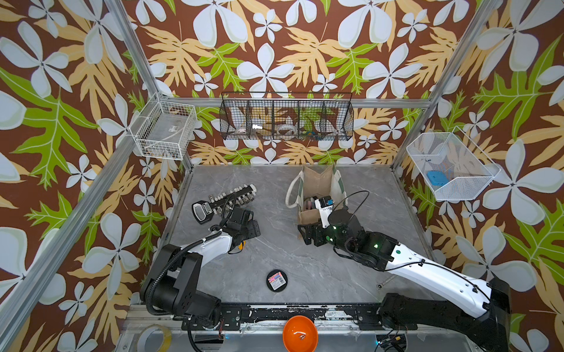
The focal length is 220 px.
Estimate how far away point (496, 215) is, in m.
0.664
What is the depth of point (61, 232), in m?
0.517
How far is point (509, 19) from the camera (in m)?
0.642
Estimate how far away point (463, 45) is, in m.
0.772
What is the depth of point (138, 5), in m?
0.702
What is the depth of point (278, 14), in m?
0.713
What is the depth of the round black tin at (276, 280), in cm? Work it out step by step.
Edges: (266, 280), (287, 280)
True span ≈ 8.2 cm
Apparent span = 287 − 266 = 21 px
Distance from the camera = focal length × true span / apparent span = 220 × 8.2 / 21 = 85.9 cm
